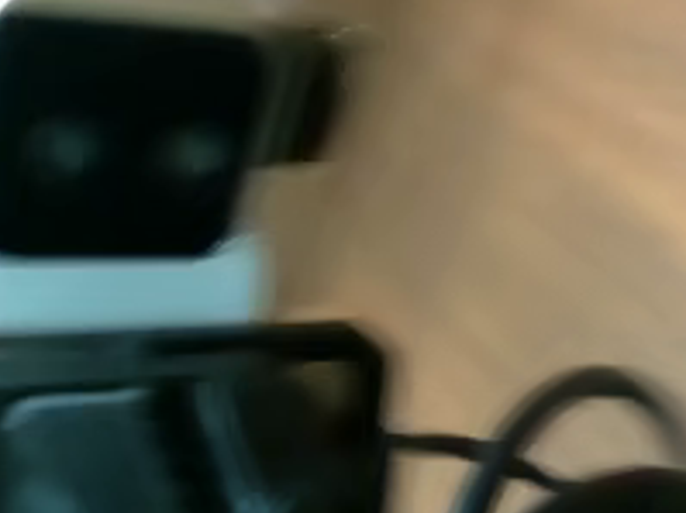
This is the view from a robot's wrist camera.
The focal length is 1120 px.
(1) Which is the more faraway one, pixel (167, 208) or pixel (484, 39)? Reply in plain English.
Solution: It would be pixel (484, 39).
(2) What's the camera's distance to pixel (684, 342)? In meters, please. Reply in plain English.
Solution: Pixel (684, 342) sits about 0.342 m away.
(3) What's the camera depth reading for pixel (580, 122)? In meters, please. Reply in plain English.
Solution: 0.457 m or so.
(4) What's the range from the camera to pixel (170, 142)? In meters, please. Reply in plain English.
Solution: The depth is 0.164 m.
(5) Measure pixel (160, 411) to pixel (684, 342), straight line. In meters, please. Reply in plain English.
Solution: 0.217 m or so.
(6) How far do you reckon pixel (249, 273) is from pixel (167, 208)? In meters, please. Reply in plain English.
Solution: Estimated: 0.023 m.
